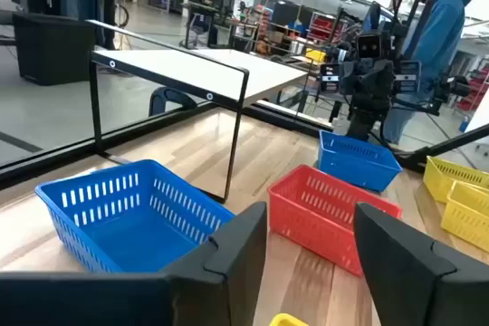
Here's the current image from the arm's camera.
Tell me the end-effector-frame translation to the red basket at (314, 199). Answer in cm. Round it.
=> right 3cm / down 14cm / forward 30cm
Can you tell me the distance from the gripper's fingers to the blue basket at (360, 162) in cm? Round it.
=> about 44cm
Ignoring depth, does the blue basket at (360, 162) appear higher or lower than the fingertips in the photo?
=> higher
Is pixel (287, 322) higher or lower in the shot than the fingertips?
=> lower
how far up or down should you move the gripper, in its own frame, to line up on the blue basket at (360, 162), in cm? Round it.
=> down 12cm
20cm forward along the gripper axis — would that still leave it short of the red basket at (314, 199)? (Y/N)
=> Y
